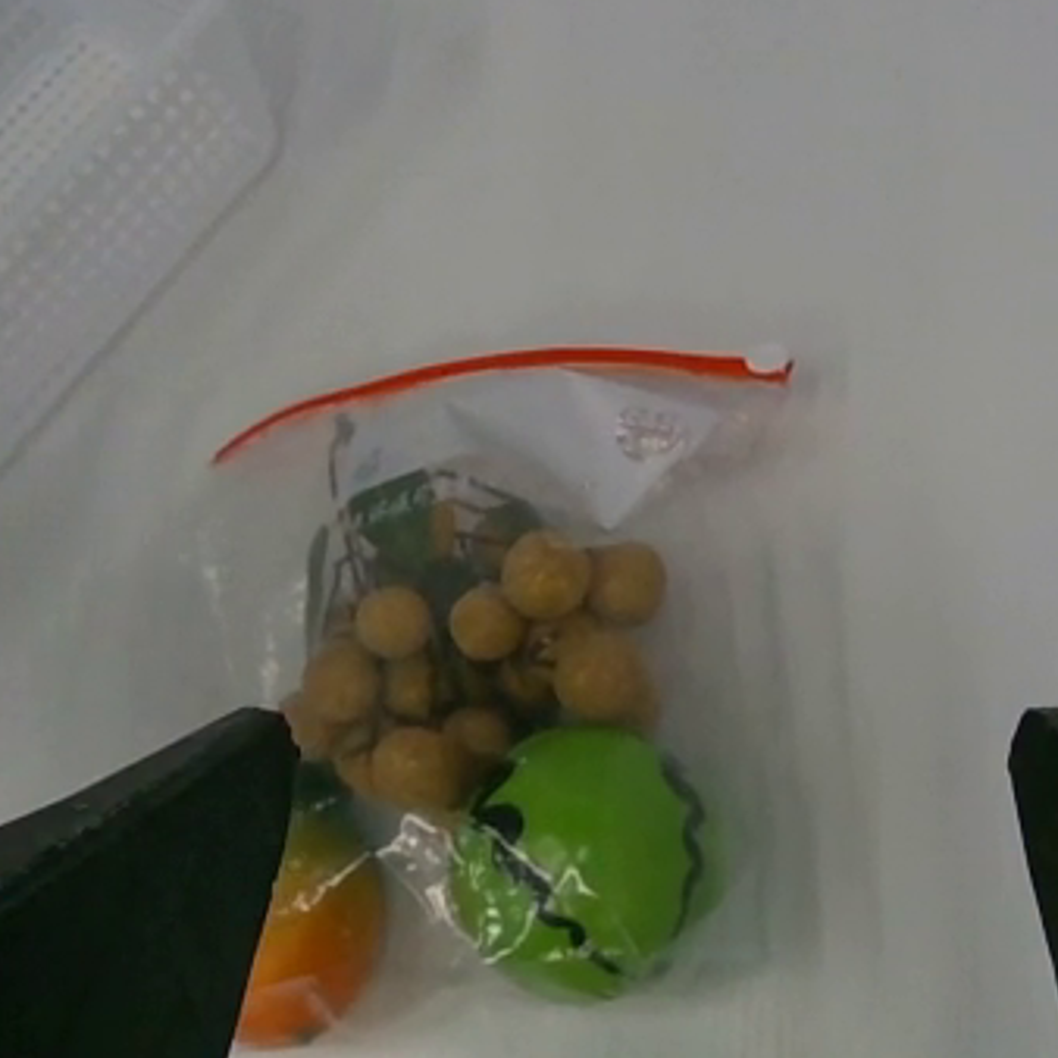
Pushing the red-orange zip strip leftward: does that bring it nearer the image centre? -> yes
With the camera held level facing north, which way from centre lies the red-orange zip strip, east or west? -> east
